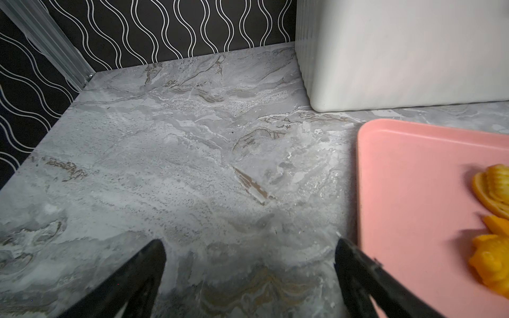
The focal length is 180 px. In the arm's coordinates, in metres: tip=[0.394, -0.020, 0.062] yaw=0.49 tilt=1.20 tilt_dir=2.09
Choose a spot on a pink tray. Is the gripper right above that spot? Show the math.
Pink tray: at (421, 211)
Going straight down, the gripper lands at: (256, 270)
Gap right in the image ~ 0.135 m
Gap up in the image ~ 0.034 m
Image right, in the arm's axes = (cos(yaw), sin(yaw)) = (cos(0.49), sin(0.49)) = (0.882, 0.471)
Image up, in the arm's axes = (-sin(yaw), cos(yaw)) = (-0.471, 0.882)
Move = gap right * image right + gap up * image up = 0.135 * (0.882, 0.471) + 0.034 * (-0.471, 0.882) = (0.103, 0.094) m
New position = tip + move = (0.394, -0.020) + (0.103, 0.094) = (0.497, 0.074) m
Distance to move = sqrt(0.103**2 + 0.094**2) = 0.139 m
Lined up (within 0.02 m)? 0.139 >= 0.02, so no
